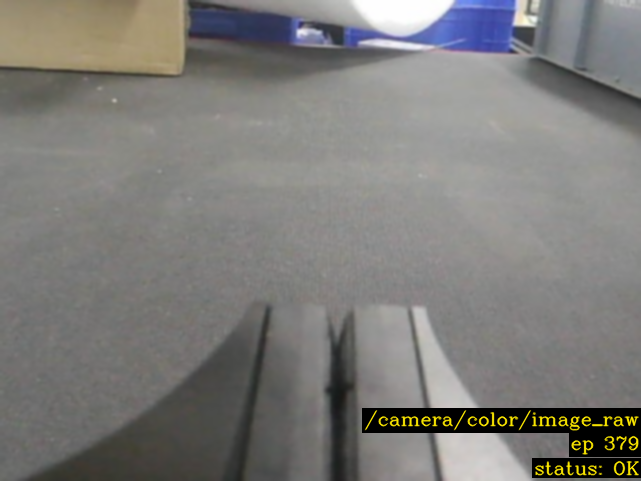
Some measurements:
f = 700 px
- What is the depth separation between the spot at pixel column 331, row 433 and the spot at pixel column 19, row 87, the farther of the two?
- 80.7 cm
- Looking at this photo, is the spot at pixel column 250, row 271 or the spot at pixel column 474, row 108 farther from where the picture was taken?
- the spot at pixel column 474, row 108
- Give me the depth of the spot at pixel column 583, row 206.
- 60.5 cm
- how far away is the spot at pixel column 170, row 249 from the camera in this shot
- 47.8 cm
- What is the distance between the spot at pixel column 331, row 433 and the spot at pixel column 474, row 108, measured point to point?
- 88.1 cm
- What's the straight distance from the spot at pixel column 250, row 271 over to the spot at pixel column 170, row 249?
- 6.3 cm
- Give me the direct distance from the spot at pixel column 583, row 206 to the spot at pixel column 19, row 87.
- 69.2 cm
